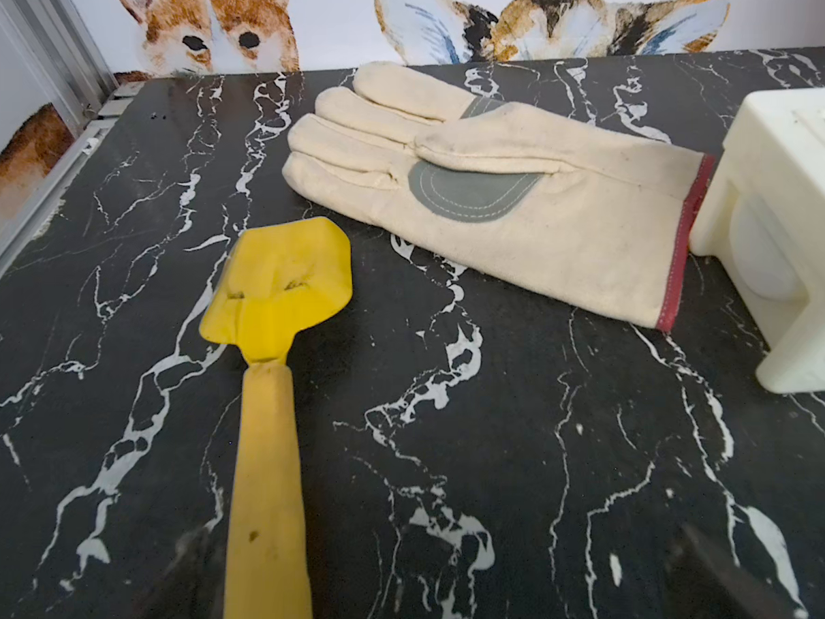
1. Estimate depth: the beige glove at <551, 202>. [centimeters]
25.2 centimeters
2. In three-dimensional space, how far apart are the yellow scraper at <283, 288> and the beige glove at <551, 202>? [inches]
5.8 inches
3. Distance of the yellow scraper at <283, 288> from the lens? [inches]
7.4 inches
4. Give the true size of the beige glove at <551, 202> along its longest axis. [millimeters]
231 millimeters
